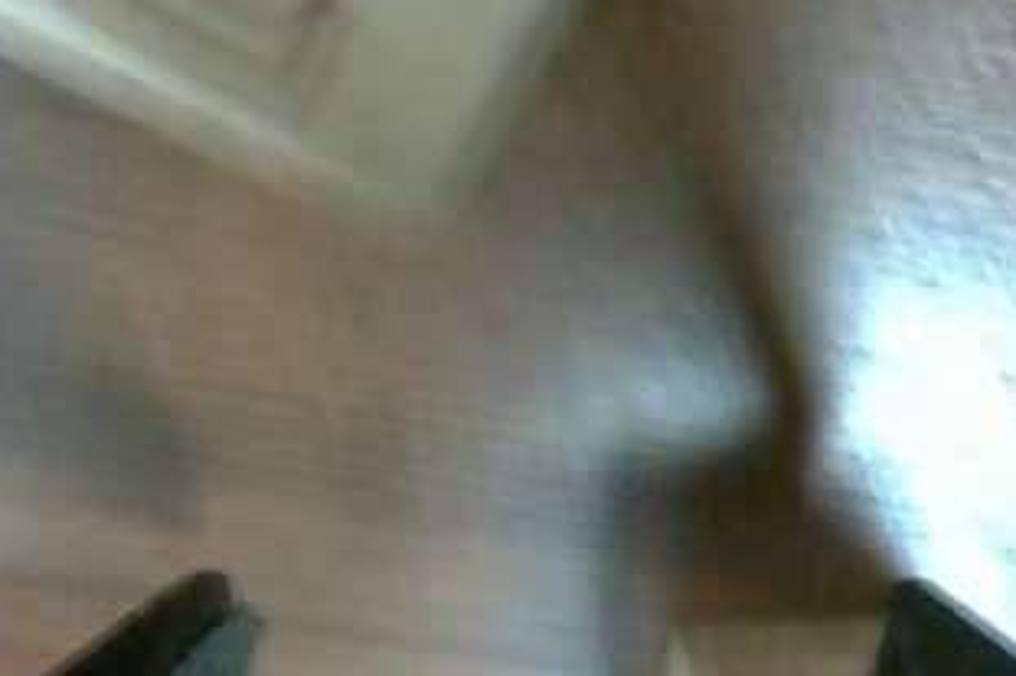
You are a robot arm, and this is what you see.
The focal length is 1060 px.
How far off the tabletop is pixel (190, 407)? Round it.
0 centimetres

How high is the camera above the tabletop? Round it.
8 centimetres

